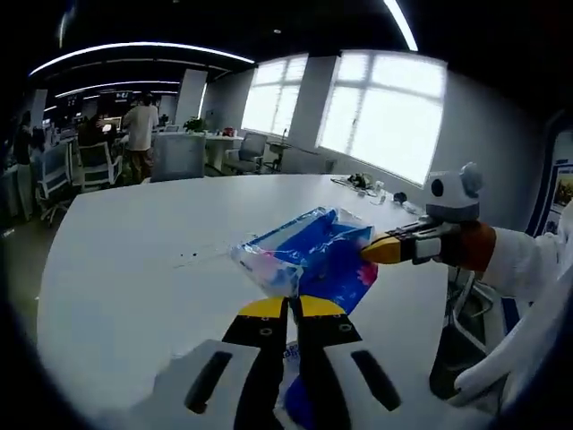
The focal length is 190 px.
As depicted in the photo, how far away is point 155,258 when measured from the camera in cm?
36.3

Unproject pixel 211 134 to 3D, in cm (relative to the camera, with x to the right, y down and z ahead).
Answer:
(-153.3, -148.2, 312.7)

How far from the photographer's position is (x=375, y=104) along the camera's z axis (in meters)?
2.073

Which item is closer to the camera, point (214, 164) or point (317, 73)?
point (317, 73)

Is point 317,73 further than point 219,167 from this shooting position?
No

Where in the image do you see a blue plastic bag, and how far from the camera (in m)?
(320, 258), 0.147 m

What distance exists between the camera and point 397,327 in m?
0.330

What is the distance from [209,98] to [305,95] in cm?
432.2

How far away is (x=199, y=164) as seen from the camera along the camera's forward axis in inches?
55.41

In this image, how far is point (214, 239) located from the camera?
49.8 centimetres

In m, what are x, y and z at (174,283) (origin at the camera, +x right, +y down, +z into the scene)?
(-0.252, 0.149, 0.323)

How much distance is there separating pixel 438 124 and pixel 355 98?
4.030ft

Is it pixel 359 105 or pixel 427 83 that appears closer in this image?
pixel 427 83

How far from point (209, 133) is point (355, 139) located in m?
2.658

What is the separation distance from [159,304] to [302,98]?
3.364m

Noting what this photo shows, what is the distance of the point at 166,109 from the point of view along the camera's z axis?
4.273m

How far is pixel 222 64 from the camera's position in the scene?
3657mm

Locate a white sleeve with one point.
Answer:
[528, 265]

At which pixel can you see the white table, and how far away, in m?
(133, 260), 0.327 m

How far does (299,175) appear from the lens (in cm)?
142.9
